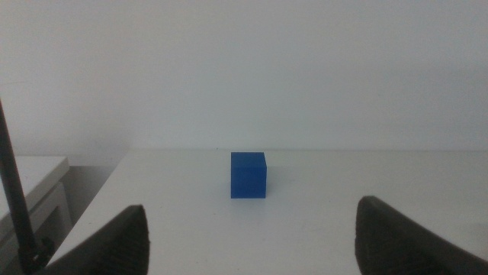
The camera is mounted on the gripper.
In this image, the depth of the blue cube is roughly 0.478 meters.
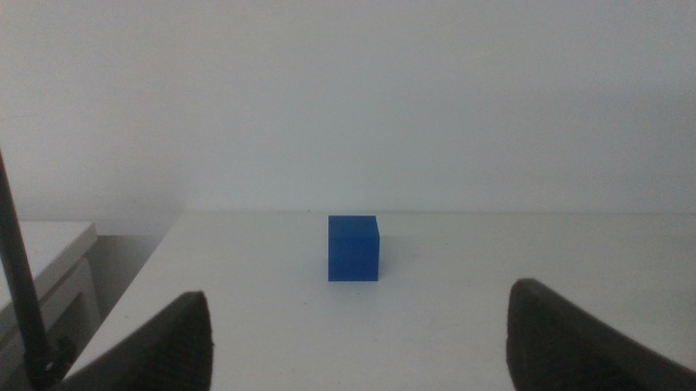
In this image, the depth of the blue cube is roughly 0.478 meters.
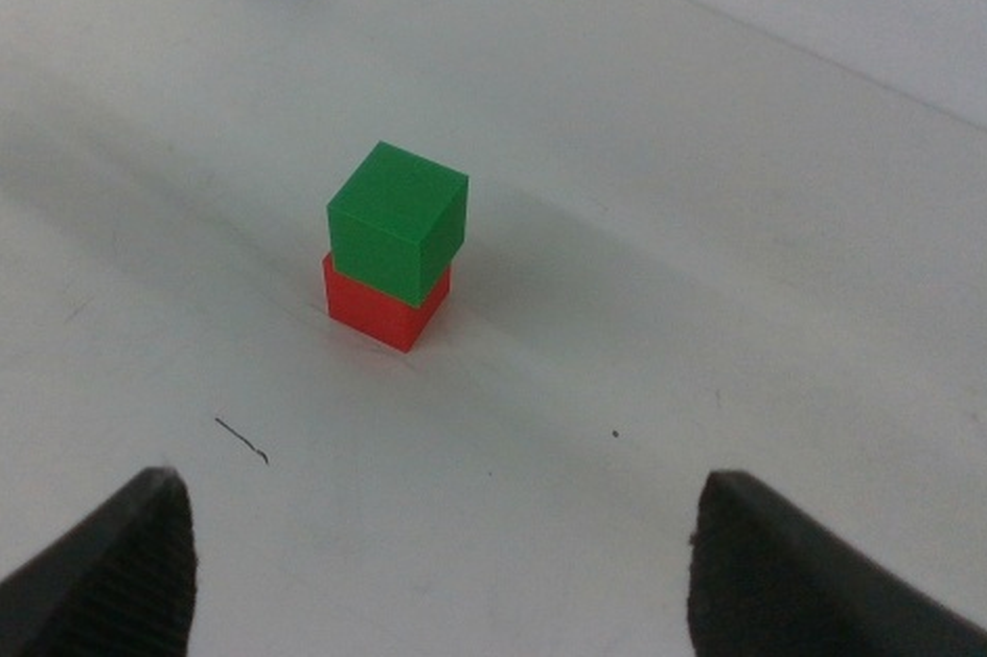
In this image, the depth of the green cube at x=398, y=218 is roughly 0.439 meters.
